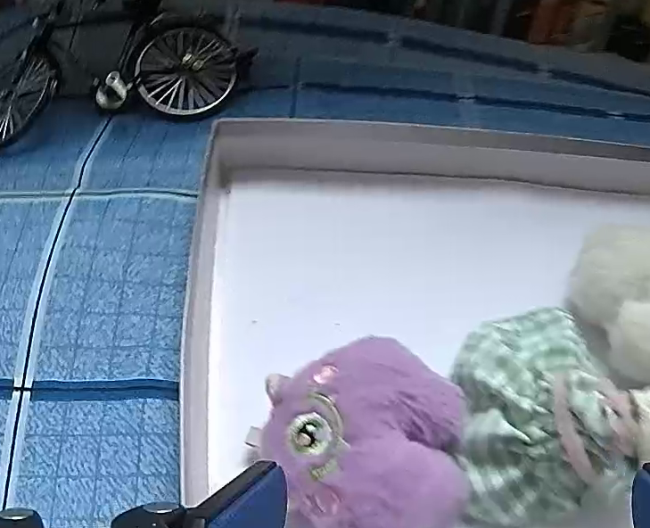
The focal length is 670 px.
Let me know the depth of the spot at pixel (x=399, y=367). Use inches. 9.2 in
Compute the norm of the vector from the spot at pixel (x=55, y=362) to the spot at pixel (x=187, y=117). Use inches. 6.7 in
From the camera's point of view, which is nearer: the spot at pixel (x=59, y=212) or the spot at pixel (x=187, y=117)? the spot at pixel (x=59, y=212)
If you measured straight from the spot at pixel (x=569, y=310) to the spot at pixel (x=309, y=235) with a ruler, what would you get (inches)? 5.1 in
